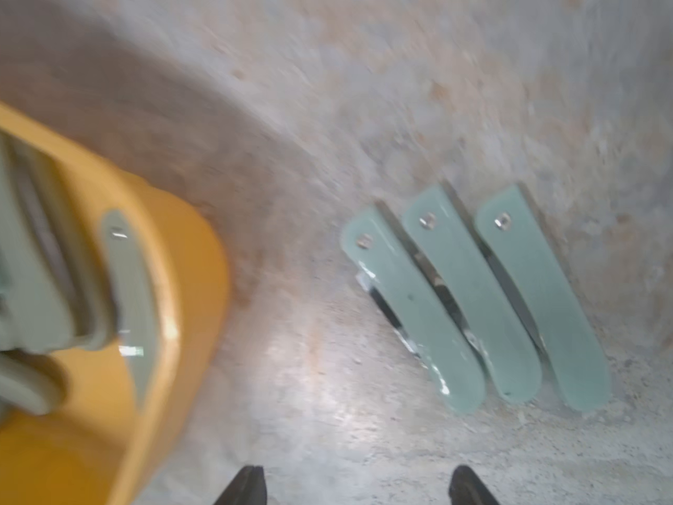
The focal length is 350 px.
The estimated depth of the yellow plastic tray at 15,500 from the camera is 17.2 cm.
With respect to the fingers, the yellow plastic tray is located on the left.
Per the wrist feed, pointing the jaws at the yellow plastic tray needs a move down.
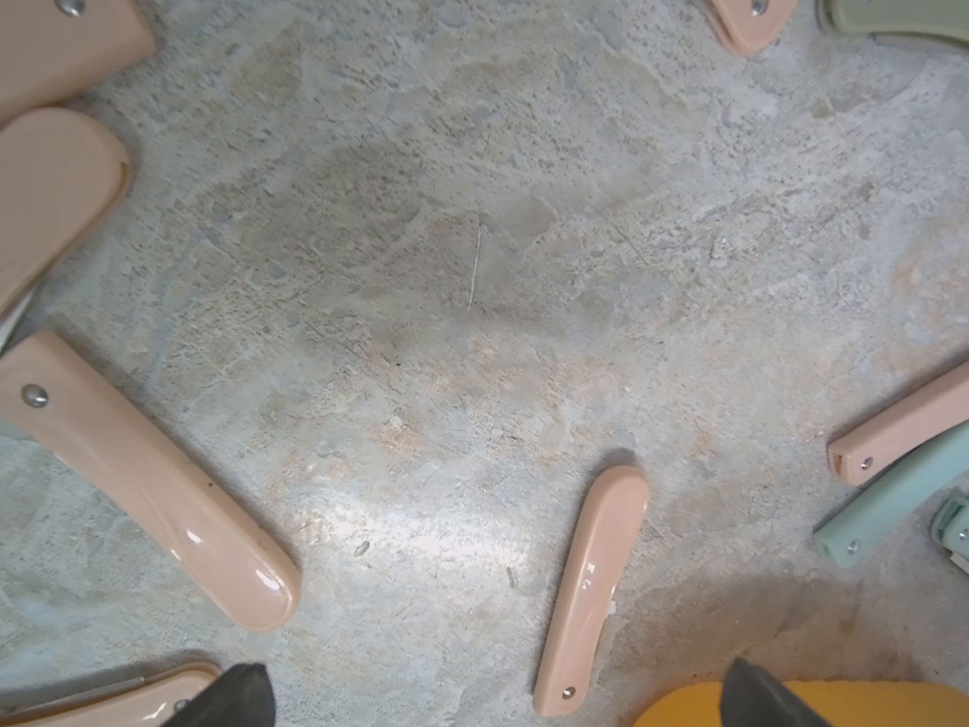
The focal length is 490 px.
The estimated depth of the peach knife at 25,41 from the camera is 10.2 cm.
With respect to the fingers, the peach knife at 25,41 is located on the left.
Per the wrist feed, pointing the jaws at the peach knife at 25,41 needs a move up.
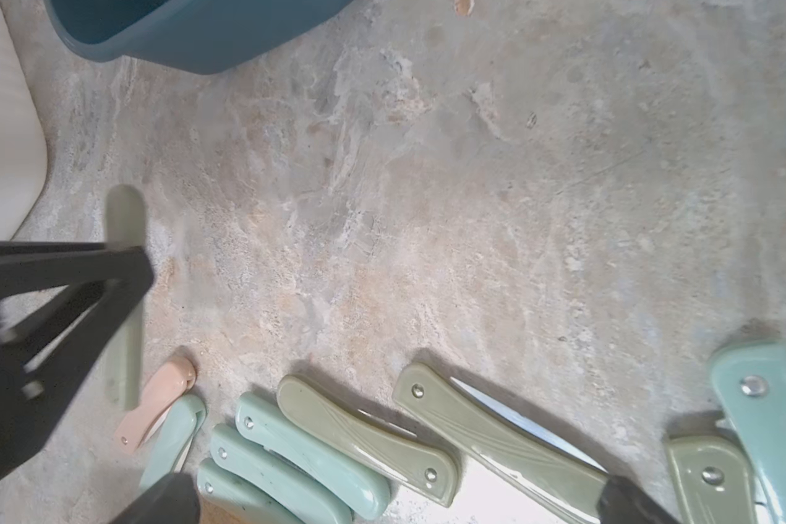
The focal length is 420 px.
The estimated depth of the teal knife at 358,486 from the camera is 19.9 cm.
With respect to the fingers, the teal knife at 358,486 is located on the left.
